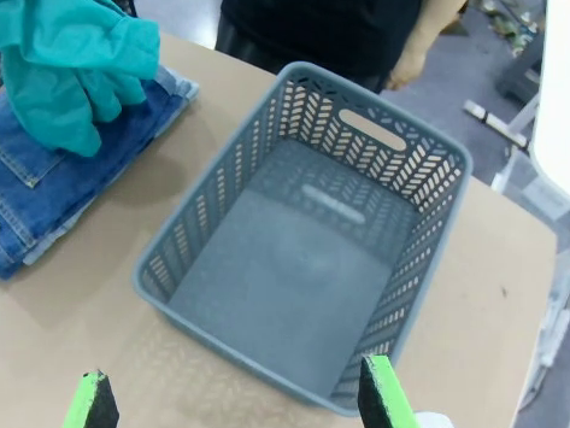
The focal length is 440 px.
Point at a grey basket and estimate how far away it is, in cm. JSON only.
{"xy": [295, 259], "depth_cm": 49.2}
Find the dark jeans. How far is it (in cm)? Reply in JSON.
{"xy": [234, 42], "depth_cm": 76.2}
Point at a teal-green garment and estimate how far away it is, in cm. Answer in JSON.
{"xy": [76, 54], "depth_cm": 25.2}
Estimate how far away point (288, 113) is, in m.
0.507
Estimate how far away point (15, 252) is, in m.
0.407
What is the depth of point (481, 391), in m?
0.459
